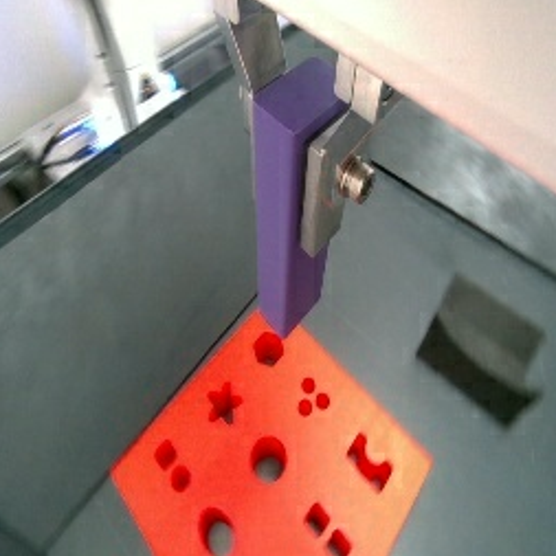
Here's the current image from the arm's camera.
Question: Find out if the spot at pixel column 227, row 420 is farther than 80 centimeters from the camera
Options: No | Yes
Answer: No

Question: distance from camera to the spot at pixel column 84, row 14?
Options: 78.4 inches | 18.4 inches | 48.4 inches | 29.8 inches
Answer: 18.4 inches

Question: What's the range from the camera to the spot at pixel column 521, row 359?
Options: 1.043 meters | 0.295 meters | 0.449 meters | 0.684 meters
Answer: 0.449 meters

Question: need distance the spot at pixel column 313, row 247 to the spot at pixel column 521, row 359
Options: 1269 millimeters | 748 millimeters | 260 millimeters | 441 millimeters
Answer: 441 millimeters

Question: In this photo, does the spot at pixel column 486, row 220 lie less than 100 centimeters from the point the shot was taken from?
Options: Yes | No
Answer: Yes

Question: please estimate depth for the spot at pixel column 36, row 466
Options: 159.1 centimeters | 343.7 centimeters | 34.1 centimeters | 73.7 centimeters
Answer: 34.1 centimeters

